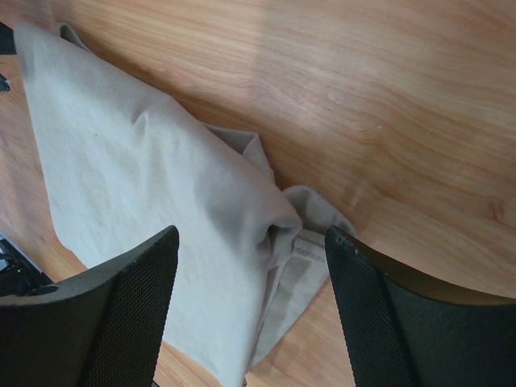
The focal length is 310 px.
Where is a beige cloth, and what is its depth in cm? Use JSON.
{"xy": [133, 167], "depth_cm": 19.6}
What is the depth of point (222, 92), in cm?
16.6
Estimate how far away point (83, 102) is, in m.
0.194
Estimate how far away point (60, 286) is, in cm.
8.1
